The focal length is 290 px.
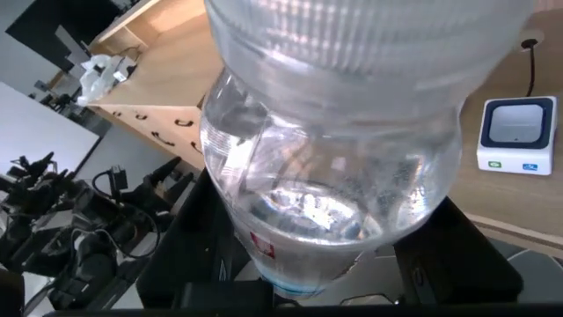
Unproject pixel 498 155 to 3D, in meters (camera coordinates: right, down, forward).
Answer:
(0.347, -0.006, 0.456)

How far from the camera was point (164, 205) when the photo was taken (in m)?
0.625

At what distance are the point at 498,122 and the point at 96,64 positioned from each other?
1757 millimetres

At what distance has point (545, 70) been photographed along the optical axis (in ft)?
1.742

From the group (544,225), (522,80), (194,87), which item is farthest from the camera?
(194,87)

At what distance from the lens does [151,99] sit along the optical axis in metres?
1.133

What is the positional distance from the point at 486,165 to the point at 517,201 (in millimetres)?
71

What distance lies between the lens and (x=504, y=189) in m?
0.472

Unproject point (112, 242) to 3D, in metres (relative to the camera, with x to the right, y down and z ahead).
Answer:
(-0.338, 0.168, 0.572)

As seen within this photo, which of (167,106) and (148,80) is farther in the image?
(148,80)

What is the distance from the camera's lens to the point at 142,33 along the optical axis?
5.148 ft

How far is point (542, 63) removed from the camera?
0.540 m

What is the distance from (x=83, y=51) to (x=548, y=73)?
2188 mm

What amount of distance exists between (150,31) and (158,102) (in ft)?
2.562

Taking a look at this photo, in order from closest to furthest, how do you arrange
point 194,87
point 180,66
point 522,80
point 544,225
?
point 544,225
point 522,80
point 194,87
point 180,66

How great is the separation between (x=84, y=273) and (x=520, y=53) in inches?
38.64

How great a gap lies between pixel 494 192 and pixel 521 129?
0.109 metres

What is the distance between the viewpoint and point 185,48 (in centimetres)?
118.1

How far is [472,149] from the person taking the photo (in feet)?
1.763

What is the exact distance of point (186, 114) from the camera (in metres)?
0.916

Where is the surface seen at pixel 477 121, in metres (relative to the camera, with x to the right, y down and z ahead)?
(0.384, -0.074, 0.560)

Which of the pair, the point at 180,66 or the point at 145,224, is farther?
the point at 180,66

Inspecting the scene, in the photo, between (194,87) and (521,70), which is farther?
(194,87)
